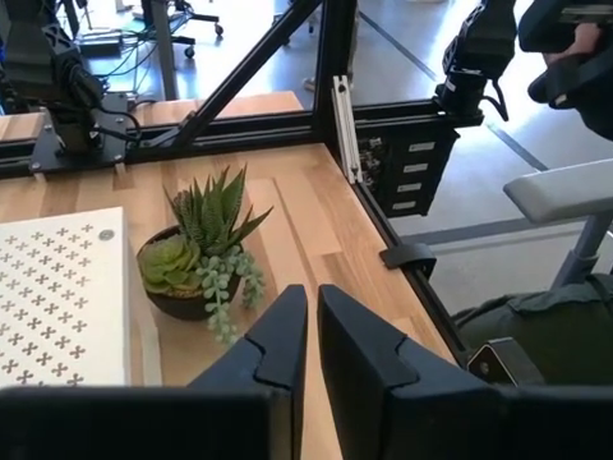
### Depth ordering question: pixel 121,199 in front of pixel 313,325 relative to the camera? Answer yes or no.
No.

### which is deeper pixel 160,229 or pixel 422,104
Pixel 422,104.

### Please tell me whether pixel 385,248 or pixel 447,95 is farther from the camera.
Pixel 447,95.

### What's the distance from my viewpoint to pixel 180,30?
135.7 in.

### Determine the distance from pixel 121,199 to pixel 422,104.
20.7 in.

